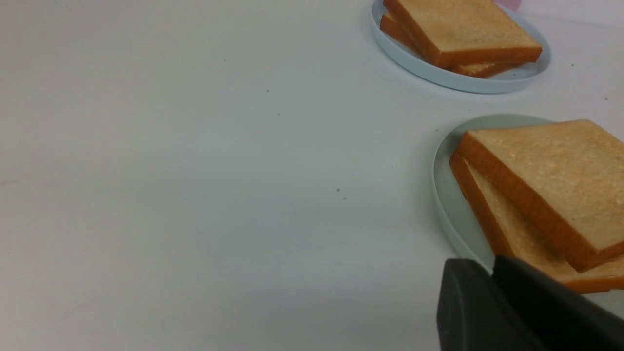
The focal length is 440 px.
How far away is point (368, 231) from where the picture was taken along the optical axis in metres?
0.268

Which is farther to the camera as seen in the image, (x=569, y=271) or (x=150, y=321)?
(x=569, y=271)

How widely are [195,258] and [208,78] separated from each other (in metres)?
0.172

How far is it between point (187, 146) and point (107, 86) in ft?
0.291

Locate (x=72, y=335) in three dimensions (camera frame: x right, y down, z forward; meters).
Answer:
(-0.109, 0.070, 0.199)

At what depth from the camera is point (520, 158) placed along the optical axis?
27.5 cm

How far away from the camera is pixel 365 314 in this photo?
229mm

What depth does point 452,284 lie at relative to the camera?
0.104 m

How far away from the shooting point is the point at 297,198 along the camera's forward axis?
27.8cm

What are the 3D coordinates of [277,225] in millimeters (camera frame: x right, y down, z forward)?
(-22, 27, 261)

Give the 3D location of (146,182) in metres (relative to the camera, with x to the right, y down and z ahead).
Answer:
(-0.102, 0.001, 0.269)

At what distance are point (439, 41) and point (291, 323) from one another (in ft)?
0.931

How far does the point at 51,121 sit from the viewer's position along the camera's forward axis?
0.959ft

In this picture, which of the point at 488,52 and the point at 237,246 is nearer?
the point at 237,246

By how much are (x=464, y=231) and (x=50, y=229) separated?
0.238 meters

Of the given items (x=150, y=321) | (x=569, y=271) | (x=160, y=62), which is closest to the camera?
(x=150, y=321)

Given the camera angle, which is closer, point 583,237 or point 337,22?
point 583,237

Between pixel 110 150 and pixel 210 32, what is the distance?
0.172 meters

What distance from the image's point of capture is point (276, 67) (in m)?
0.382

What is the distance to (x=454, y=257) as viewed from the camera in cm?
26.4

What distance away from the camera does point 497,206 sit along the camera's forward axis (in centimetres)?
27.1

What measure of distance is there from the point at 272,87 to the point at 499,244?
209mm

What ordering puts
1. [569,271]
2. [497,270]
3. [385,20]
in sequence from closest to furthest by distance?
1. [497,270]
2. [569,271]
3. [385,20]
